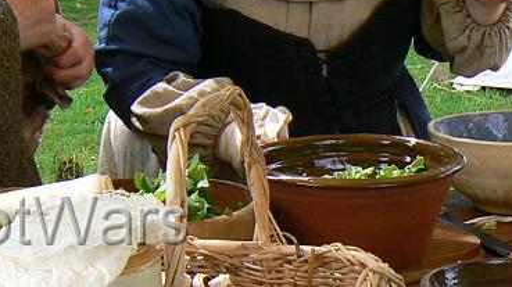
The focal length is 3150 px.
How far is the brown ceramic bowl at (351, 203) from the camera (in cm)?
447.2
